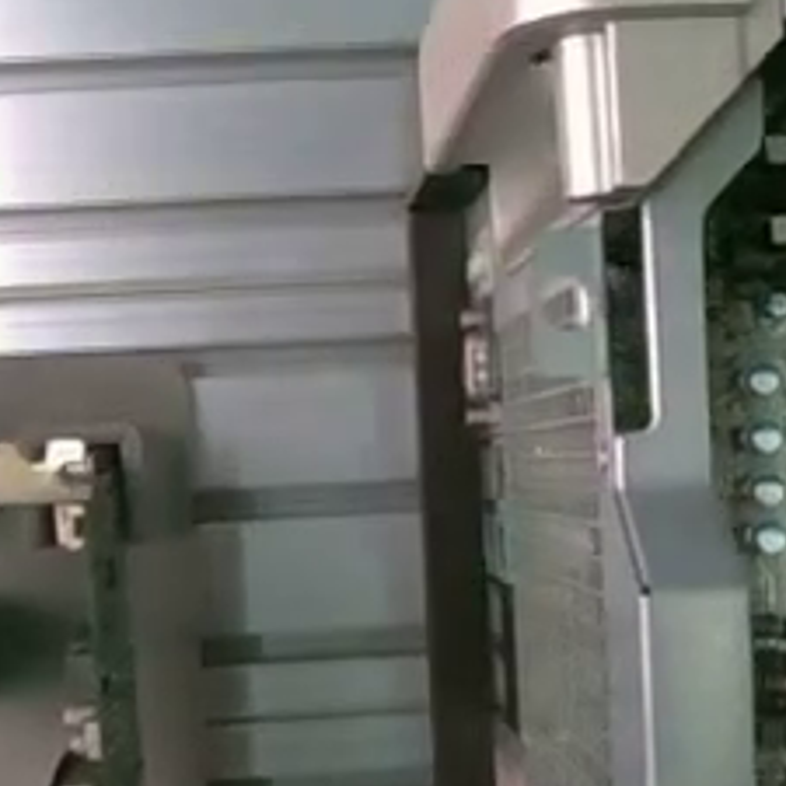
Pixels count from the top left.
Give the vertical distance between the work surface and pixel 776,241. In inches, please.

around 1 inch

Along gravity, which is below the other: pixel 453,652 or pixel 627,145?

pixel 453,652

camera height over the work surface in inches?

around 15 inches

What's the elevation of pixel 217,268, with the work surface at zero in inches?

around 0 inches

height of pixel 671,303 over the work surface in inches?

around 6 inches

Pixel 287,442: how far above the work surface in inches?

around 0 inches

